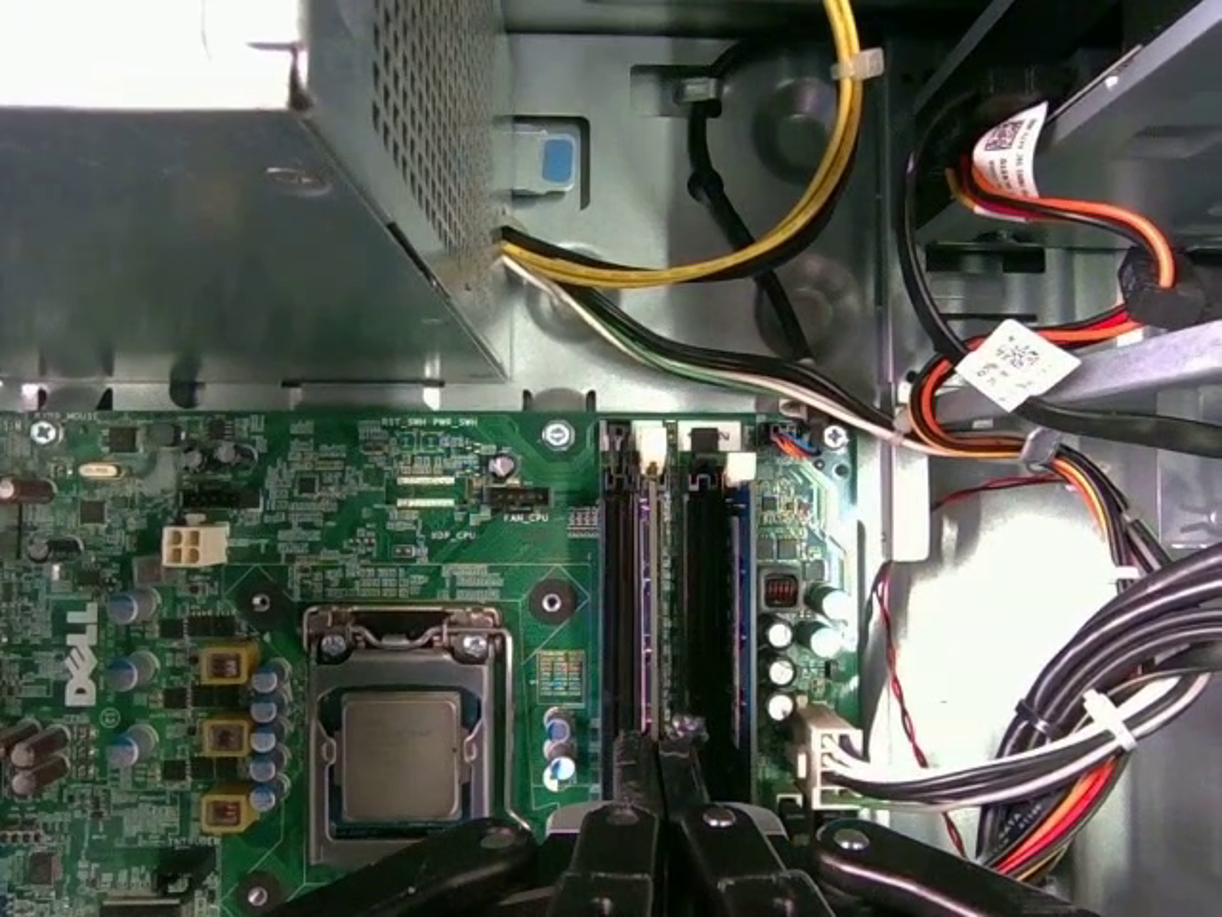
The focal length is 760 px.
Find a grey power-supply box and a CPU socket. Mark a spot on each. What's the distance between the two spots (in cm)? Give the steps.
Grey power-supply box: pixel (191, 249), depth ≈ 9.1 cm
CPU socket: pixel (401, 746), depth ≈ 18.9 cm
Gap across the image ≈ 9.6 cm
Depth gap = 18.9 - 9.1 = 9.8 cm
Distance = sqrt(gap across the image^2 + depth gap^2) = sqrt(9.6^2 + 9.8^2) = 13.7 cm
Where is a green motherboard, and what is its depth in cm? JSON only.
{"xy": [380, 507], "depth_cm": 19.7}
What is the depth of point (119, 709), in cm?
19.4
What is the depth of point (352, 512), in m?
0.196
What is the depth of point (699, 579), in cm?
18.9
